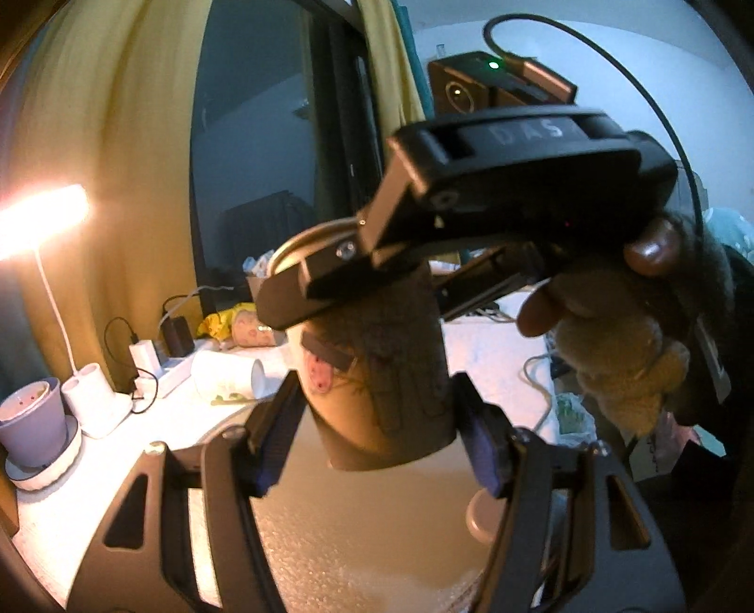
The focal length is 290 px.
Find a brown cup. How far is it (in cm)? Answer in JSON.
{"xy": [370, 362], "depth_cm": 8.8}
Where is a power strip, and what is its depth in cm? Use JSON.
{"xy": [176, 369], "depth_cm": 38.5}
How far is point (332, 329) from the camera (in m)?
0.089
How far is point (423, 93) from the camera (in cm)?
112.6
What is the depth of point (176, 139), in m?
0.364
